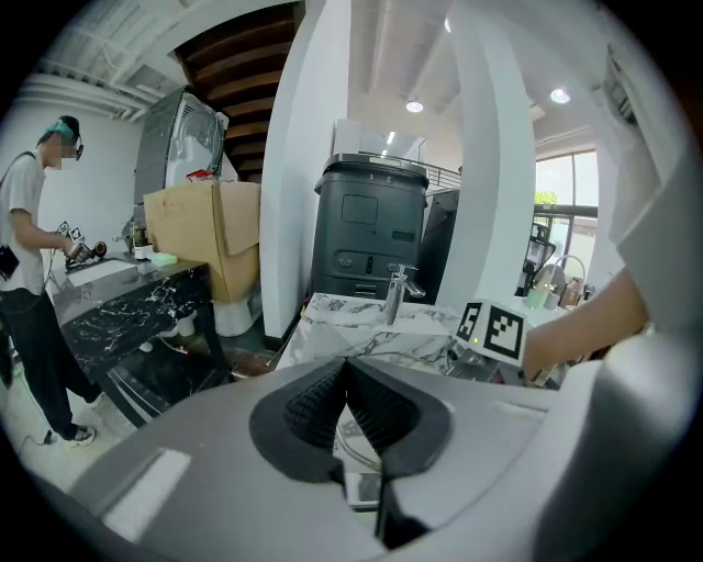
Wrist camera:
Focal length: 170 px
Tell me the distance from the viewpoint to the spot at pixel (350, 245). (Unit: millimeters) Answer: 765
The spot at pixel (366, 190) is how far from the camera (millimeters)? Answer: 688
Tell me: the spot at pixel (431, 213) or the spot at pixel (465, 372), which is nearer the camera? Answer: spot at pixel (465, 372)
